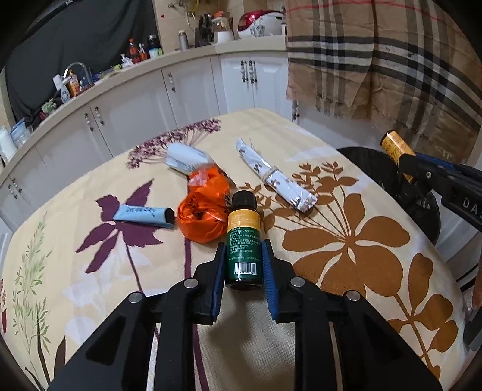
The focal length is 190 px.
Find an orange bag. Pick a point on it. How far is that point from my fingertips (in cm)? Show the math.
Where the fingertips would meet: at (243, 250), depth ≈ 13.1 cm
Orange bag: at (203, 210), depth ≈ 13.5 cm
Forward = object depth − fingertip depth = 13.5 − 13.1 = 0.4 cm
Right of the fingertips ≈ -3.0 cm
Down from the fingertips ≈ -2.8 cm
Total distance = √(forward² + right² + down²) = √(0.4² + (-3.0)² + (-2.8)²) = 4.1 cm
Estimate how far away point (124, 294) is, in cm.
11.5
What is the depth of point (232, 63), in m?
0.79
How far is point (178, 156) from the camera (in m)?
0.19
